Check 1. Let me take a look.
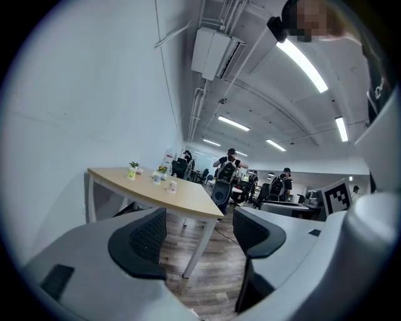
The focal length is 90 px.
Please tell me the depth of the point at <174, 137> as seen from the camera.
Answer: 3.5 meters
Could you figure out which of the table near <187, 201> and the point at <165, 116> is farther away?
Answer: The point at <165, 116>
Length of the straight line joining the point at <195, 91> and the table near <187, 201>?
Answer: 2.6 meters
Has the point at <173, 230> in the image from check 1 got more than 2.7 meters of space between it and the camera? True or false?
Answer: False
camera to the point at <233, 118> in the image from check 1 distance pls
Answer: 4.1 meters
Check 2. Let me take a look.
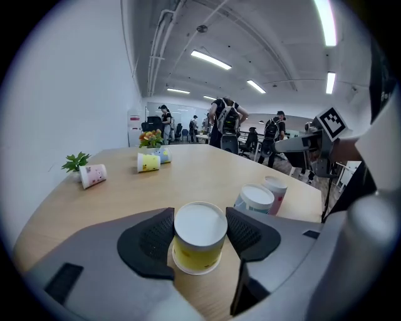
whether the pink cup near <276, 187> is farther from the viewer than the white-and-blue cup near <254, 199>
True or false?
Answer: True
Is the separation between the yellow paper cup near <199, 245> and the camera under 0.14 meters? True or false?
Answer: True
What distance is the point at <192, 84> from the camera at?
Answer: 4.5 meters
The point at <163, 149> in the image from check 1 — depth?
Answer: 2.5 meters
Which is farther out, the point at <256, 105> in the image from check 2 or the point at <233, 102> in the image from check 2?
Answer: The point at <256, 105> in the image from check 2
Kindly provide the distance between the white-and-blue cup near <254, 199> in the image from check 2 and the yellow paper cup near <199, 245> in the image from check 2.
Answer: 0.1 meters
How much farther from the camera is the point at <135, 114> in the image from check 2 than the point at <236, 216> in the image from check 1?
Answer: 1.6 meters
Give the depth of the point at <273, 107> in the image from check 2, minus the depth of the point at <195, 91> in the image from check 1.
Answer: 1.7 meters
